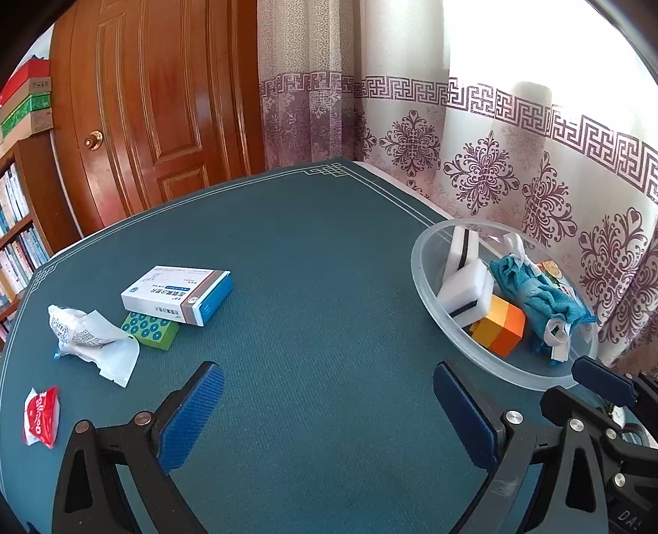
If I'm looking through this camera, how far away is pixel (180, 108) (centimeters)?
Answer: 66.6cm
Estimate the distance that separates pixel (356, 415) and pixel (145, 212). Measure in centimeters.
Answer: 48.7cm
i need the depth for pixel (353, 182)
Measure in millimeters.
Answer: 442mm
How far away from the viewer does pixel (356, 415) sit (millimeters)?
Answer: 151mm
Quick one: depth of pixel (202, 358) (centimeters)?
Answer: 18.2cm
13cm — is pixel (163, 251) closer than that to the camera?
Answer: no
